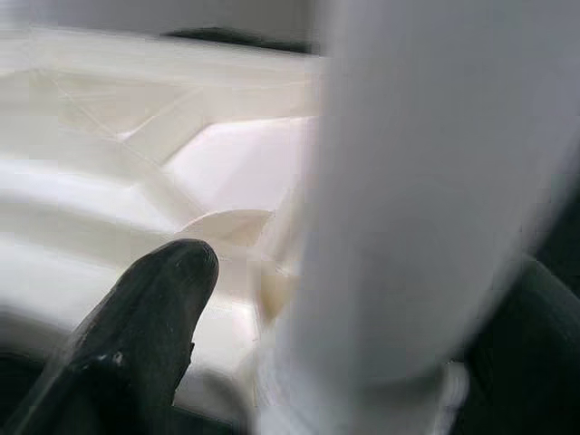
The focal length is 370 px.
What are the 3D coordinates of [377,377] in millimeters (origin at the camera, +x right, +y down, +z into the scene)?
(15, 27, 61)

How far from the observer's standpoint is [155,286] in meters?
0.067

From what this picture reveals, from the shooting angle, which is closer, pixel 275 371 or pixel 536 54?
pixel 536 54

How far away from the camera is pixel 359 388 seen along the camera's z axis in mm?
62

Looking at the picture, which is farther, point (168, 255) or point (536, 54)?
point (168, 255)

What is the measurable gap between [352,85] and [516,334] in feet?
0.165

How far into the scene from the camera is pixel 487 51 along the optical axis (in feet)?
0.139

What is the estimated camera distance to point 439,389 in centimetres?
6.8

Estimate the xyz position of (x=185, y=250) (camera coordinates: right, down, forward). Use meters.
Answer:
(-0.023, 0.008, 0.082)

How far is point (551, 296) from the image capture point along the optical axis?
0.204ft

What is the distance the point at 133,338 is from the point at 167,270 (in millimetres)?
16

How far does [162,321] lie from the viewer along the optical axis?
6.5 cm

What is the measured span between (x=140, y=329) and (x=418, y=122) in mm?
53

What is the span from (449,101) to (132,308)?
2.26 inches

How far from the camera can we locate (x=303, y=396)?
0.067 m

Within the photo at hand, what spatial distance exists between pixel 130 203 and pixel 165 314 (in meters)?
0.183

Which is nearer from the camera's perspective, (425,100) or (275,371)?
(425,100)

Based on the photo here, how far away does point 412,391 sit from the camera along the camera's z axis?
6.5 cm

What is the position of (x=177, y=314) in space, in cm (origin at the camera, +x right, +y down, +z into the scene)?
(-2.1, 1.9, 7.0)

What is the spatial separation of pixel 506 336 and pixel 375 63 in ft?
0.168

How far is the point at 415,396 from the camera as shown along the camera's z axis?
0.066 metres
